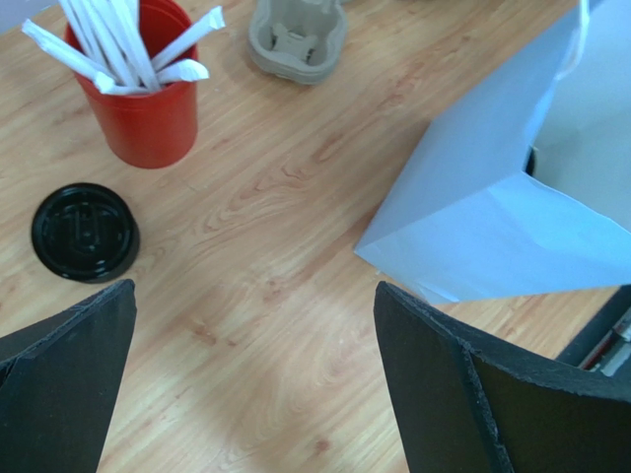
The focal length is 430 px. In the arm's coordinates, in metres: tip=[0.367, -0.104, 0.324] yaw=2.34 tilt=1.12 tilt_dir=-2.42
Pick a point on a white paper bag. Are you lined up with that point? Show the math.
White paper bag: at (485, 232)
Where the gripper would land if lowered straight down: (225, 326)
Error right in the image ≈ 0.181 m
Error up in the image ≈ 0.064 m
Image right, in the arm's axes = (cos(yaw), sin(yaw)) = (cos(2.34), sin(2.34)) = (-0.696, 0.718)
Image up, in the arm's axes = (-sin(yaw), cos(yaw)) = (-0.718, -0.696)
Move = error right × image right + error up × image up = 0.181 × (-0.696, 0.718) + 0.064 × (-0.718, -0.696) = (-0.172, 0.085) m
Goal = tip + move = (0.367, -0.104) + (-0.172, 0.085) = (0.195, -0.019) m
Length of the move = √((-0.172)² + 0.085²) = 0.192 m
Lined up (within 0.02 m)? 0.192 ≥ 0.02, so no
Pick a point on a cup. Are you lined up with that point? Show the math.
Cup: at (146, 122)
Where the gripper would land if lowered straight down: (225, 326)
Error right in the image ≈ -0.079 m
Error up in the image ≈ 0.171 m
Image right, in the arm's axes = (cos(yaw), sin(yaw)) = (cos(2.34), sin(2.34)) = (-0.696, 0.718)
Image up, in the arm's axes = (-sin(yaw), cos(yaw)) = (-0.718, -0.696)
Move = error right × image right + error up × image up = -0.079 × (-0.696, 0.718) + 0.171 × (-0.718, -0.696) = (-0.068, -0.176) m
Goal = tip + move = (0.367, -0.104) + (-0.068, -0.176) = (0.299, -0.280) m
Length of the move = √((-0.068)² + (-0.176)²) = 0.189 m
Lined up (within 0.02 m)? 0.189 ≥ 0.02, so no
